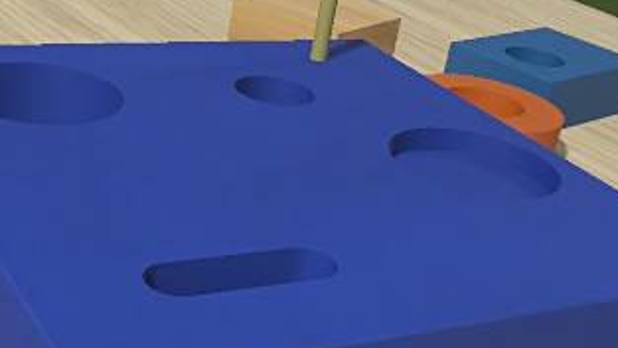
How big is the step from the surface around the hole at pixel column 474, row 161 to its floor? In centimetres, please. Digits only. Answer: 0.6
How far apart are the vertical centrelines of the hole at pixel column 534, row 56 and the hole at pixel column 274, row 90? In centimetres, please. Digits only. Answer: 23.8
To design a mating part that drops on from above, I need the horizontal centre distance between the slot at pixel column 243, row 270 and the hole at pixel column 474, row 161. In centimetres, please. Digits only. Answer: 8.6
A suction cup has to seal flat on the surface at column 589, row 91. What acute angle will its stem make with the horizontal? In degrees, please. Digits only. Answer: 0
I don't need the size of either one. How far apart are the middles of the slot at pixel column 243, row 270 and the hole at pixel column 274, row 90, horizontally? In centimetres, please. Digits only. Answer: 9.7
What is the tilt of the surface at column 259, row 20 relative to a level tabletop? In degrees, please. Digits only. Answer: 89
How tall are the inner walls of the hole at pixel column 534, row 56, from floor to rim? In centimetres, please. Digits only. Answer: 0.6
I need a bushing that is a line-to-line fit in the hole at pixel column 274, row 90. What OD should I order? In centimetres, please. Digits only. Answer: 2.1
